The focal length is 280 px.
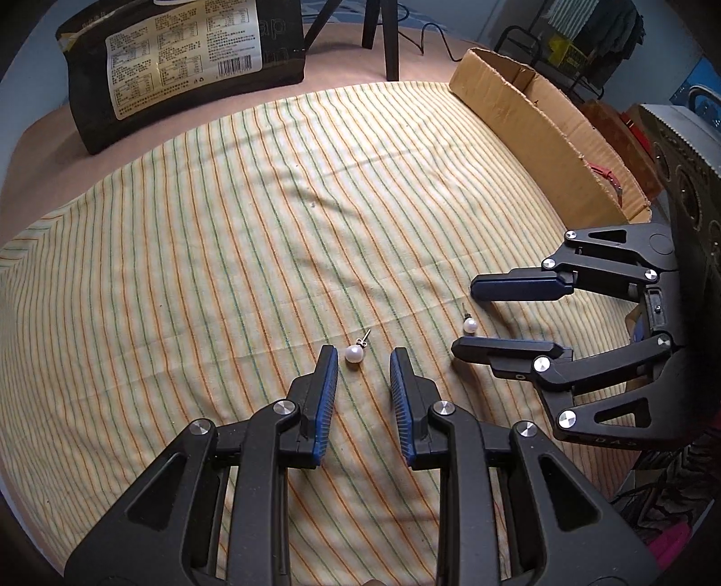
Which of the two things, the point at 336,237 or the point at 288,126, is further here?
the point at 288,126

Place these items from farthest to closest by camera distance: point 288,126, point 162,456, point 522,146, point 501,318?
point 522,146 > point 288,126 > point 501,318 > point 162,456

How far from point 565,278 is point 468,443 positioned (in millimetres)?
104

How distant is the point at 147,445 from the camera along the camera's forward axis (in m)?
0.090

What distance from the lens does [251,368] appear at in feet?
0.390

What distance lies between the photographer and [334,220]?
0.515 feet

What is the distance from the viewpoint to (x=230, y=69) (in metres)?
0.172

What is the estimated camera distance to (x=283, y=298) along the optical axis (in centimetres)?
13.5

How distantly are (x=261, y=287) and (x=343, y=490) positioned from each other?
10.9cm

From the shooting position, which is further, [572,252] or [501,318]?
[501,318]

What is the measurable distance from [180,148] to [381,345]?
0.192m

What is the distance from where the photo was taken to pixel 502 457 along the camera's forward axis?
0.060 meters

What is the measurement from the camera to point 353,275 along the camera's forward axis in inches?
5.74

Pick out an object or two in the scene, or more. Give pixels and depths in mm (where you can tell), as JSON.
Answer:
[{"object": "cardboard box", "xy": [540, 131], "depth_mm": 180}, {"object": "yellow striped cloth", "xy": [225, 235], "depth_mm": 141}, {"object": "tripod", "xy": [390, 45]}, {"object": "black printed bag", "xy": [180, 67]}]

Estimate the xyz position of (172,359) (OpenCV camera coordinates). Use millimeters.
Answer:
(-93, 37, 110)

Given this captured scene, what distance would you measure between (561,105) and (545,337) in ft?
1.120

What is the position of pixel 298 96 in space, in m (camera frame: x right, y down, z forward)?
(-0.054, -0.161, 0.194)

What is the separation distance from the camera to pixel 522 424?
2.53 inches
